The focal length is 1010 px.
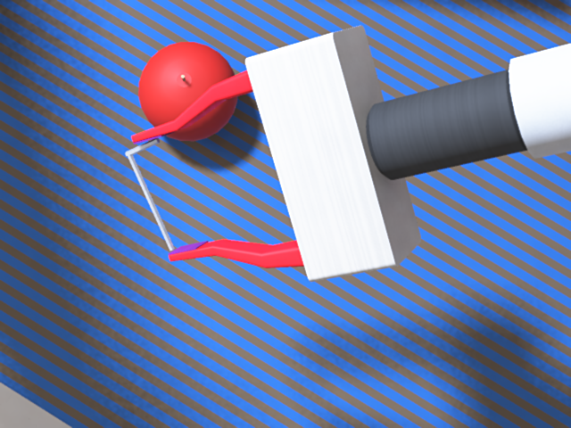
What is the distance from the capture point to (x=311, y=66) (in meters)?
0.497

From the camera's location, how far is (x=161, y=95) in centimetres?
74.9

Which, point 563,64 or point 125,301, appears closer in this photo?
point 563,64

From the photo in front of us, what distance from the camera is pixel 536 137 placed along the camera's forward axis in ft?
1.535

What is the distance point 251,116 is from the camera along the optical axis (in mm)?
816

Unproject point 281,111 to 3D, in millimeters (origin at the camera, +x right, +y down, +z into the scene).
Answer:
(-2, -52, 509)

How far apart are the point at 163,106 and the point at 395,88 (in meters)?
0.194

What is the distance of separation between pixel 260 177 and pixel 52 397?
23.7cm

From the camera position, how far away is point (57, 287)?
0.797 m

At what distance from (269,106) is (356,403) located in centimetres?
34.9

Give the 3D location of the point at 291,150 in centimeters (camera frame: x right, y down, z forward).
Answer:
(0.3, -3.2, 51.2)

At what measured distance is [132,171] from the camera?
809 mm

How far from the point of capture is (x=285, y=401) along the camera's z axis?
0.787 meters

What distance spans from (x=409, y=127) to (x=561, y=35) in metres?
0.387

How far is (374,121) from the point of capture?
1.646ft

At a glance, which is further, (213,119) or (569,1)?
(569,1)

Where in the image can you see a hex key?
(144,188)

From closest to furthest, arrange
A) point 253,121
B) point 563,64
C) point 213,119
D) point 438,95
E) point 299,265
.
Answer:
point 563,64 < point 438,95 < point 299,265 < point 213,119 < point 253,121
